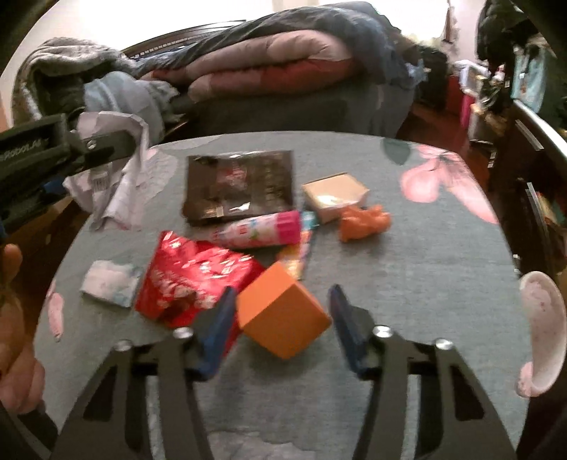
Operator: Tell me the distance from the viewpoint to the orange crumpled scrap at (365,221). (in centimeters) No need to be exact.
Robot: 15
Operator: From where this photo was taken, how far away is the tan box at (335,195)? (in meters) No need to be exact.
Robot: 0.18
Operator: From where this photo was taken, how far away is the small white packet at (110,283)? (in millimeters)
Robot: 151
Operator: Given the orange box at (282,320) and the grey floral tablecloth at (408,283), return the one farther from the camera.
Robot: grey floral tablecloth
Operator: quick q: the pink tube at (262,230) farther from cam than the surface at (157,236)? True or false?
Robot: false
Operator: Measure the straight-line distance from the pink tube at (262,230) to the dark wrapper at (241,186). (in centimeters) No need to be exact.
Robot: 4
